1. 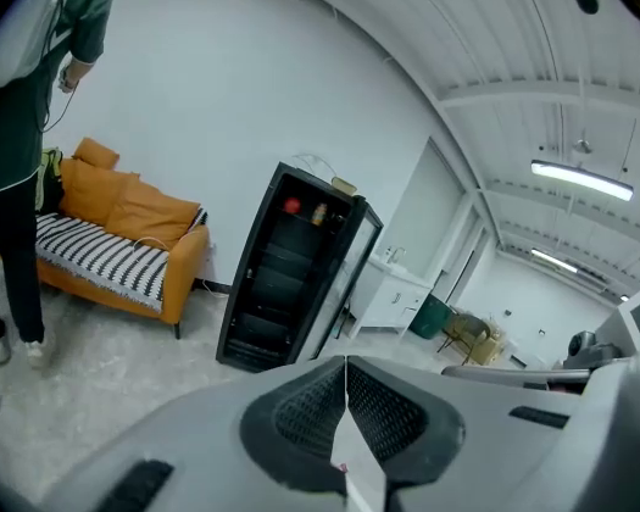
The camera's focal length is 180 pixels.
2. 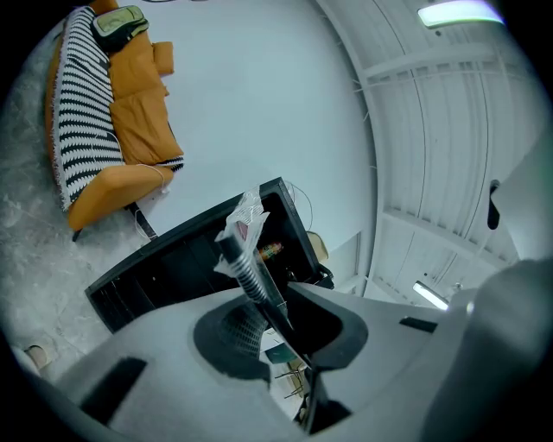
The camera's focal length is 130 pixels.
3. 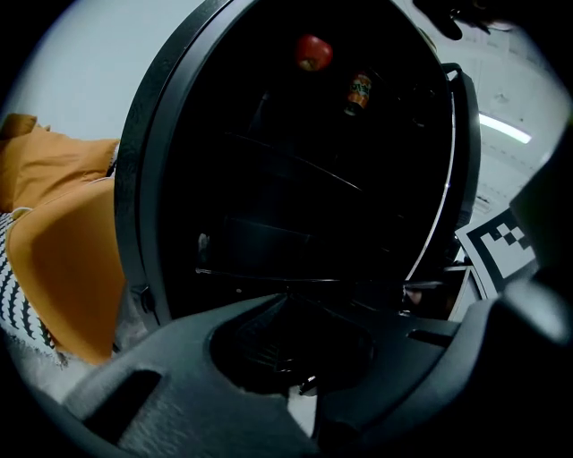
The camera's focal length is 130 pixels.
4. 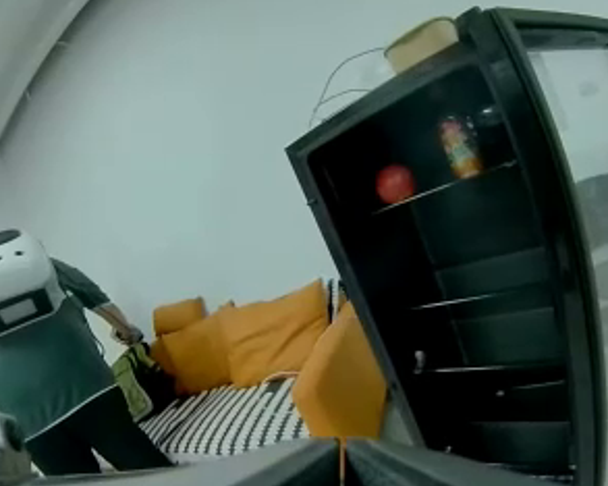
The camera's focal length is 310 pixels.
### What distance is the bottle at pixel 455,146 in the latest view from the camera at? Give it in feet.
The bottle at pixel 455,146 in the latest view is at a depth of 1.7 ft.

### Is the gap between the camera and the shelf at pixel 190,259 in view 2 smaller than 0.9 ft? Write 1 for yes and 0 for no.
0

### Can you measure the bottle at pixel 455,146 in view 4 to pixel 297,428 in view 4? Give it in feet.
The actual distance between the bottle at pixel 455,146 in view 4 and pixel 297,428 in view 4 is close to 2.8 ft.

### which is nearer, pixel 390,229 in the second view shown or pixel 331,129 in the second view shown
When pixel 390,229 in the second view shown and pixel 331,129 in the second view shown are compared by distance to the camera, the closer is pixel 331,129 in the second view shown.

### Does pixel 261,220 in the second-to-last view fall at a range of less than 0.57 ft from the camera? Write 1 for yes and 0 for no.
0

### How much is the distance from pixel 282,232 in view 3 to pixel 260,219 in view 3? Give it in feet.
Measured point to point, pixel 282,232 in view 3 and pixel 260,219 in view 3 are 0.3 ft apart.

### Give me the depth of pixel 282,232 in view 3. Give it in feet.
The distance from the camera to pixel 282,232 in view 3 is 1.3 ft.

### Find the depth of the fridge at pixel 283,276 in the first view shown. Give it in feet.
The fridge at pixel 283,276 in the first view shown appears at a camera distance of 3.6 ft.

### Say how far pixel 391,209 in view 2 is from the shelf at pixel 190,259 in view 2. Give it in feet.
The straight-line distance between pixel 391,209 in view 2 and the shelf at pixel 190,259 in view 2 is 8.4 ft.

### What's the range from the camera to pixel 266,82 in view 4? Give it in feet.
The depth at pixel 266,82 in view 4 is 4.2 ft.

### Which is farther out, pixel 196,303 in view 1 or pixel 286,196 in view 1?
Comparing pixel 196,303 in view 1 with pixel 286,196 in view 1, the object at greater depth is pixel 196,303 in view 1.

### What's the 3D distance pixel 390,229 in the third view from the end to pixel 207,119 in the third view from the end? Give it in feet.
A straight line from pixel 390,229 in the third view from the end to pixel 207,119 in the third view from the end would be 9.3 ft long.

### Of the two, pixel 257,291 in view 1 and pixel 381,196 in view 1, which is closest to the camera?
Of pixel 257,291 in view 1 and pixel 381,196 in view 1, nearest the camera position is pixel 257,291 in view 1.

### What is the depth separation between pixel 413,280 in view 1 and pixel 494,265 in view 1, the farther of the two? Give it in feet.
The depth gap between pixel 413,280 in view 1 and the farther pixel 494,265 in view 1 is 7.0 ft.

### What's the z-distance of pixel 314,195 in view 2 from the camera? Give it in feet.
Along the camera's viewing axis, pixel 314,195 in view 2 is 4.3 ft out.

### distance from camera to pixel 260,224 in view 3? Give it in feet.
The depth at pixel 260,224 in view 3 is 1.2 ft.

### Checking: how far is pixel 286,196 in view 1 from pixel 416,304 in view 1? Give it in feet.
Pixel 416,304 in view 1 lies at a distance from pixel 286,196 in view 1 of about 6.4 ft.

